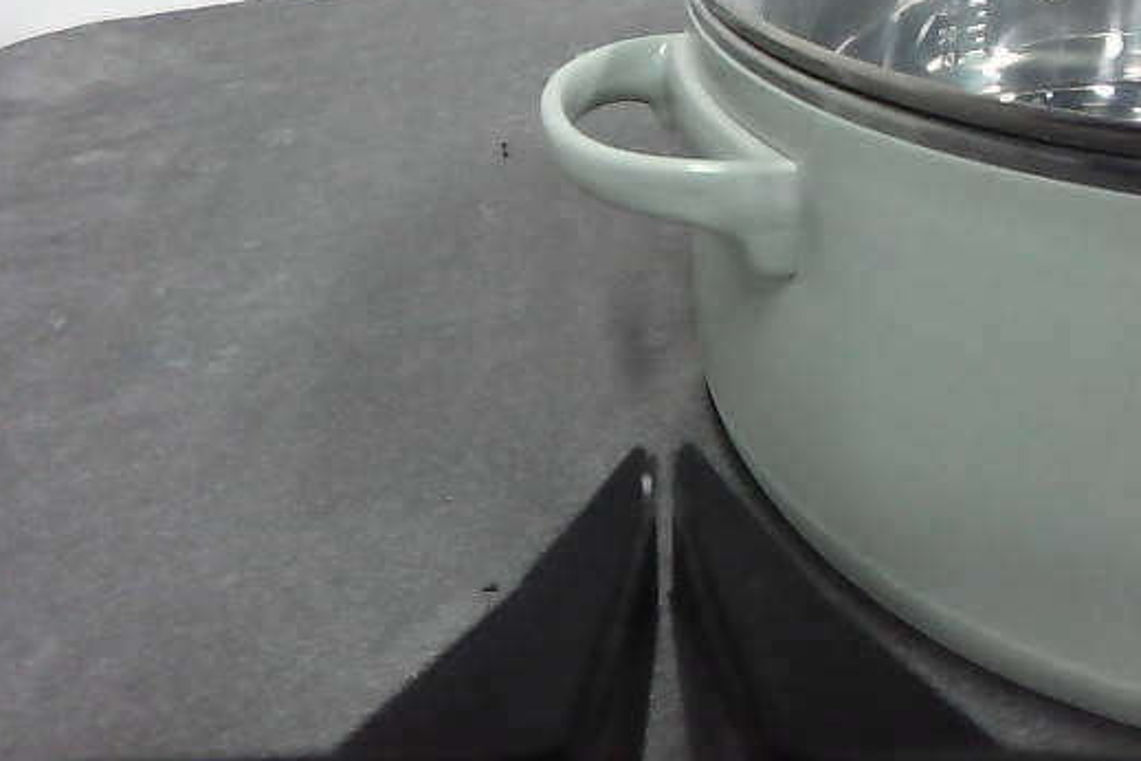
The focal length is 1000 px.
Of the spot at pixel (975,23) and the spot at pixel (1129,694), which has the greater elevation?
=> the spot at pixel (975,23)
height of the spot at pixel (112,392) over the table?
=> 0.0 cm
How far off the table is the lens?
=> 21.3 cm
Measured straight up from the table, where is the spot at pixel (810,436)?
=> 5.9 cm
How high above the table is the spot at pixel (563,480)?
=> 0.0 cm
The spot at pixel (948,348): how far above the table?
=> 10.2 cm
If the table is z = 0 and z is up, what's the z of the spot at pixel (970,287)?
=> 11.5 cm
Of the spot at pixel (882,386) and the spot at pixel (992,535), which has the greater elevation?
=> the spot at pixel (882,386)
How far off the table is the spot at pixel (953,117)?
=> 14.3 cm
